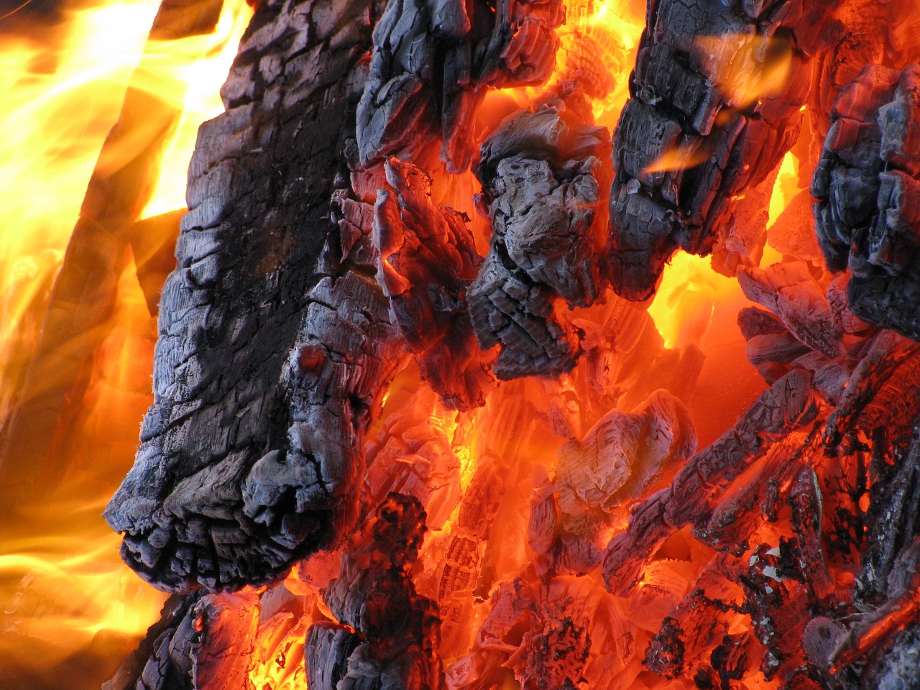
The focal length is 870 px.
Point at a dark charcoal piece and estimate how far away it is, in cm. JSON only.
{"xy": [540, 235], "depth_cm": 35.5}
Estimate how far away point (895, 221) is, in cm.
28.3
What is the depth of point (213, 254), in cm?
45.3
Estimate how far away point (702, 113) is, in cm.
32.6
